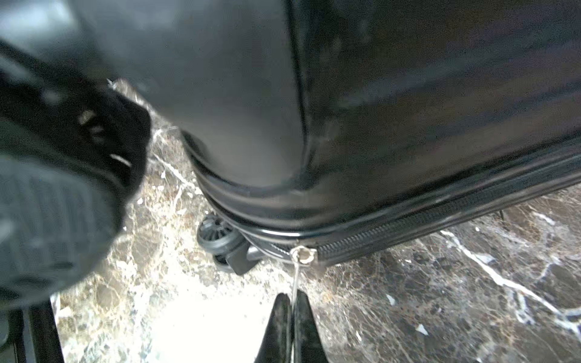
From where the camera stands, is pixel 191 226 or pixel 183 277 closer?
pixel 183 277

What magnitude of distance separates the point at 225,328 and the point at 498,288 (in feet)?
0.787

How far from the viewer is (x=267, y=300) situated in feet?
0.640

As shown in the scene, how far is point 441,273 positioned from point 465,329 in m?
0.039

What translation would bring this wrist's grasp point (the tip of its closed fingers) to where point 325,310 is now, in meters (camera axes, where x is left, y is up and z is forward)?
(-0.034, -0.054, 0.088)

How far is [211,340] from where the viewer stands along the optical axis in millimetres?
188

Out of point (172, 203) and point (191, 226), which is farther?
point (172, 203)

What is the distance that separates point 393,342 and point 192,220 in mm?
234

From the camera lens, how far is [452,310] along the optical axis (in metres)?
0.169

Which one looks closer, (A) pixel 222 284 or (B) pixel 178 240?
(A) pixel 222 284

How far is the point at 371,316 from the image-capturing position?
17.6cm

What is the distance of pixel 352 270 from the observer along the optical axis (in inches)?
7.66

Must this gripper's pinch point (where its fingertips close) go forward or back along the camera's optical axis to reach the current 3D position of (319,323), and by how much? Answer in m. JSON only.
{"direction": "forward", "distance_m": 0.085}

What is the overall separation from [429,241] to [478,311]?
5.8 centimetres

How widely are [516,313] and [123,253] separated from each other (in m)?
0.390

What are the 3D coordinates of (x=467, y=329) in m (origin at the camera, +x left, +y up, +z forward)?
(-0.144, -0.107, 0.162)

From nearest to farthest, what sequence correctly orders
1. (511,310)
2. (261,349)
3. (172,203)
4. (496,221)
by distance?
(261,349) → (511,310) → (496,221) → (172,203)

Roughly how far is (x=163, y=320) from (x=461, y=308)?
0.893 ft

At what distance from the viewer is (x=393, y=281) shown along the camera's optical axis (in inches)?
7.31

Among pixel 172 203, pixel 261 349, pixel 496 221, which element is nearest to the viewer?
pixel 261 349

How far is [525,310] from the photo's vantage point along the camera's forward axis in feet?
0.531

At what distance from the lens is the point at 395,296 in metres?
0.180

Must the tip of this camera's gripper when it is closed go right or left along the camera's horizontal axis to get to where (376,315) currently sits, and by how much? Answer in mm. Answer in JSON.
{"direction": "right", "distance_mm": 77}

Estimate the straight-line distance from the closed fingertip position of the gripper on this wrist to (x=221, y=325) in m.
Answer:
0.136

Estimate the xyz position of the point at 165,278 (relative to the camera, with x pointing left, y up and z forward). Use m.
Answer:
(0.134, -0.094, 0.222)

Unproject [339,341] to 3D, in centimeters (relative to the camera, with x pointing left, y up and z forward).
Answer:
(-4.4, -12.3, 17.2)

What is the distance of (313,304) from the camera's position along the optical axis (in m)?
0.187
